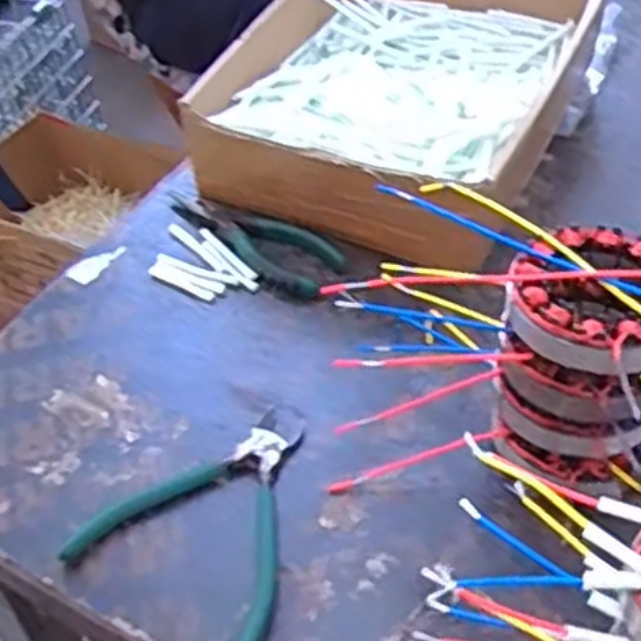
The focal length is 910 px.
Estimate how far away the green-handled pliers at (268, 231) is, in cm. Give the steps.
Edges: (170, 199), (343, 273)
True size parallel to the image plane ≈ 14.4 cm
Size in pixels = sqrt((343 - 170)^2 + (273 - 199)^2) = 188 px
Distance from the camera = focal length * true size / size in pixels = 910 * 14.4 / 188 = 69.7 cm
